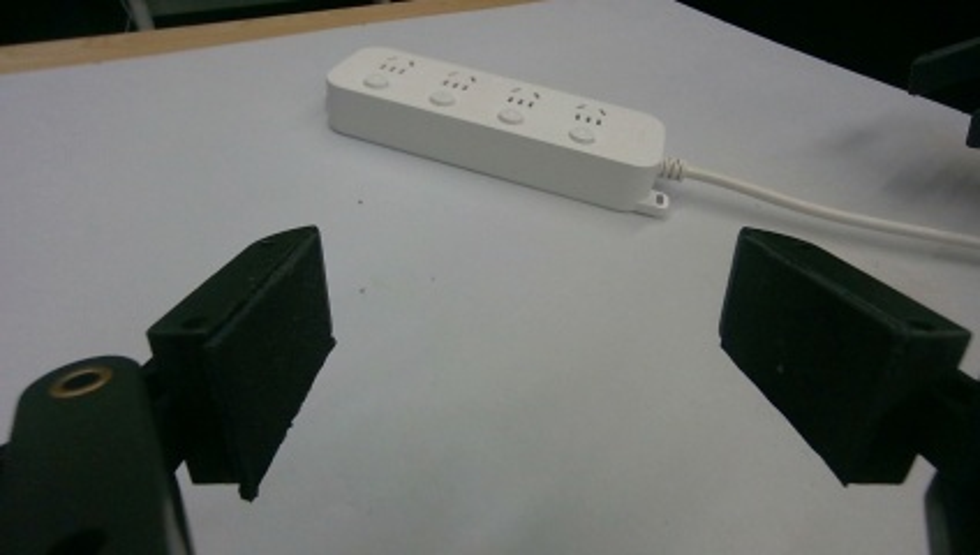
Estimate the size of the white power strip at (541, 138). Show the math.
Actual size ~ 19.5 cm
Edge pixels: (329, 81), (660, 170)
Size in the image = sqrt((660 - 329)**2 + (170 - 81)**2) = 343 px
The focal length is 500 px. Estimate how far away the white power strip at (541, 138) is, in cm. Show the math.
Depth = focal length * actual size / size in the image = 500 * 19.5 / 343 = 28.4 cm
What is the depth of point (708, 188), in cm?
31.7
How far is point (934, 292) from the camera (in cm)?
26.7
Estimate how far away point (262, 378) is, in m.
0.08
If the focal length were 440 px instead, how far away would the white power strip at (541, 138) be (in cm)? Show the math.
Depth = focal length * actual size / size in the image = 440 * 19.5 / 343 = 25.0 cm
